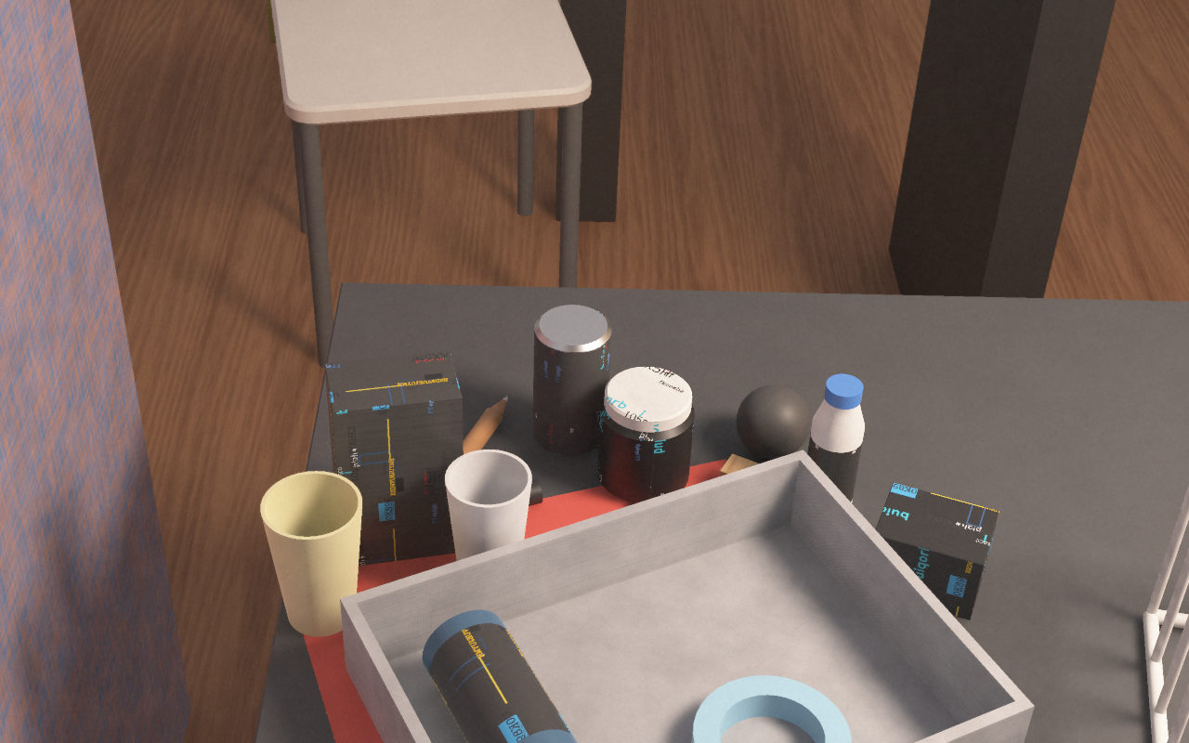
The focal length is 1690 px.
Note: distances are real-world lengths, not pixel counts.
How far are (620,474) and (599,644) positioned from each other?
0.551 ft

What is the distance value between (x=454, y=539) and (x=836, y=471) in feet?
1.05

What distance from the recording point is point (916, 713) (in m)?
1.26

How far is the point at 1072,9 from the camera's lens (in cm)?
203.9

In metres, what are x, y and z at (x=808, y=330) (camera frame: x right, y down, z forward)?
(0.208, -0.040, 1.639)

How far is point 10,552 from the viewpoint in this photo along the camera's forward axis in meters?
1.37

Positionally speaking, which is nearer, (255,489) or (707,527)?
(707,527)

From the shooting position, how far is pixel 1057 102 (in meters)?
2.12

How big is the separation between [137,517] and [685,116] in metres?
1.76

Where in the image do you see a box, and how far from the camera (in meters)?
(398,449), 1.297 meters

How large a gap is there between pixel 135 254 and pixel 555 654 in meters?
1.77

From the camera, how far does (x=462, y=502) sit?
1264mm

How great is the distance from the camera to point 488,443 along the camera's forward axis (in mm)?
1490

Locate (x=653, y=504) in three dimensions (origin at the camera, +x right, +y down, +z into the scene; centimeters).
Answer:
(4.6, 10.5, 132.3)

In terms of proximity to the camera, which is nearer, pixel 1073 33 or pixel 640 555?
pixel 640 555

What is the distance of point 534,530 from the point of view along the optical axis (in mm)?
1404

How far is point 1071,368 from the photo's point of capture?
1.60 metres

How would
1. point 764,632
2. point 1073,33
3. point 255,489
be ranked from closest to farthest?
point 764,632
point 1073,33
point 255,489
